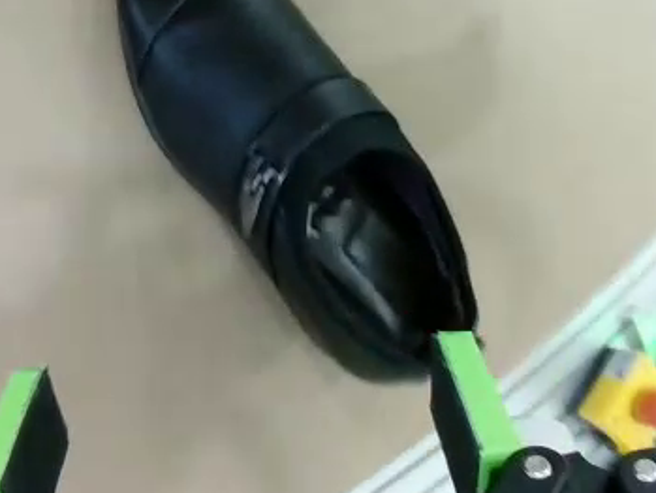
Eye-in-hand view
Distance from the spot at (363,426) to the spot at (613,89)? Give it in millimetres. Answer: 289 mm
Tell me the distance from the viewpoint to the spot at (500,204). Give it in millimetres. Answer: 416 mm
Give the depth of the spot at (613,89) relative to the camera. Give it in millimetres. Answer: 454 mm
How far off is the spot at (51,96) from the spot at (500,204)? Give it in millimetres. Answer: 270 mm
